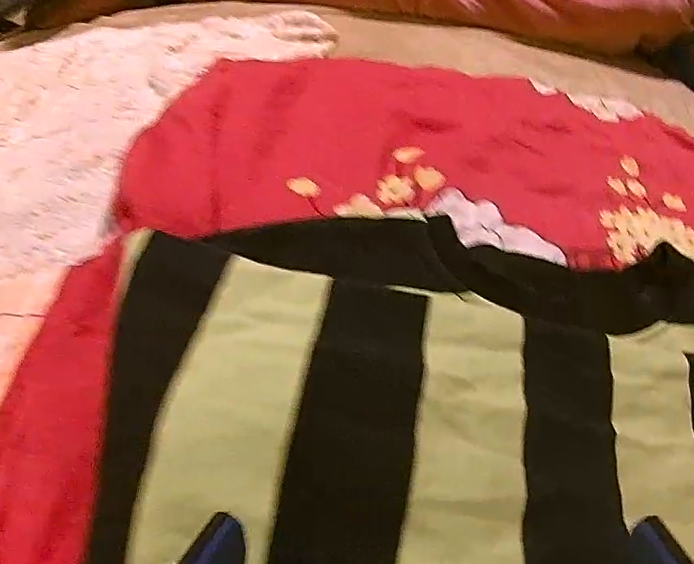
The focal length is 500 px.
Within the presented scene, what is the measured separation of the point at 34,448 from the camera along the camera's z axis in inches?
6.78

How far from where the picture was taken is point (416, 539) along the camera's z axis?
141 millimetres

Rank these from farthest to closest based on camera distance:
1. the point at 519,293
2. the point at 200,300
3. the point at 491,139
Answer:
the point at 491,139 > the point at 519,293 > the point at 200,300

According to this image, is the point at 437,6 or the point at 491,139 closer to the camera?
the point at 491,139

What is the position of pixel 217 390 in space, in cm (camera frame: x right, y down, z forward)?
(-4.5, 3.5, 16.3)

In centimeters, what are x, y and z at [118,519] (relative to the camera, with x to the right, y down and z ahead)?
(-7.7, 7.0, 13.5)

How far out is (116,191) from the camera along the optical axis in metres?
0.27

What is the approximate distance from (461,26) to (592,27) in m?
0.19

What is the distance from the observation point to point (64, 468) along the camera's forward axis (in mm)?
167

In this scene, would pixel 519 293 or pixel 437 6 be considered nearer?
pixel 519 293

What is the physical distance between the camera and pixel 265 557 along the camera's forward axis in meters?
0.13

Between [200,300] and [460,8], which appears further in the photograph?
[460,8]

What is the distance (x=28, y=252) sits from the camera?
0.28 metres

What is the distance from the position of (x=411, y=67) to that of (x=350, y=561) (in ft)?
1.36

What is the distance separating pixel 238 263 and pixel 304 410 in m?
0.08

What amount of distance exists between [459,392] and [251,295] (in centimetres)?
9.0

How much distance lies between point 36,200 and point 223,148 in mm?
151

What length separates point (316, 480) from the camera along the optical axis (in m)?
0.15

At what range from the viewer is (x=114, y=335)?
18.2cm

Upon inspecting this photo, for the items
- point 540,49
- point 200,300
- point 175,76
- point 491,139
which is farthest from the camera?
point 540,49

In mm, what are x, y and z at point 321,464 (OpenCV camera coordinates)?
(-9, 58, 152)

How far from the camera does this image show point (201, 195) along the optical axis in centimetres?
26.7

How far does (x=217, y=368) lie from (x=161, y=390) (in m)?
0.02
